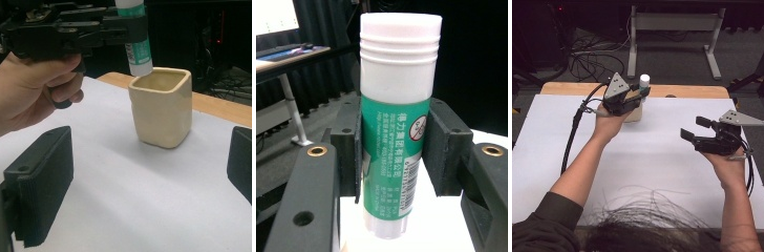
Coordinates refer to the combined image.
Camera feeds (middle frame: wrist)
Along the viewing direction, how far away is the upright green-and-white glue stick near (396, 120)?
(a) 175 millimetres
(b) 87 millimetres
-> b
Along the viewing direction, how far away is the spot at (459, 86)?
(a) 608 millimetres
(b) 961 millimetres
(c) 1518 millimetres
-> b
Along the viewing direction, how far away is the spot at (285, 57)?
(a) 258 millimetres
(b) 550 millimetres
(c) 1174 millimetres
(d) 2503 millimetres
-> c
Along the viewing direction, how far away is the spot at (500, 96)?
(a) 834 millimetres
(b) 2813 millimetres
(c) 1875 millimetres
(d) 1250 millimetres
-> a
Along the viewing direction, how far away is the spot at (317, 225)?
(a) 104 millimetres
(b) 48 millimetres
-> b
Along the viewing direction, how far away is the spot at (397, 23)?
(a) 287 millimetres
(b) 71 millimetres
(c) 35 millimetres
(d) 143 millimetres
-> b
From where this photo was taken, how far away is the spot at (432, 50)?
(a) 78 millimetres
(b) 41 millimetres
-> a
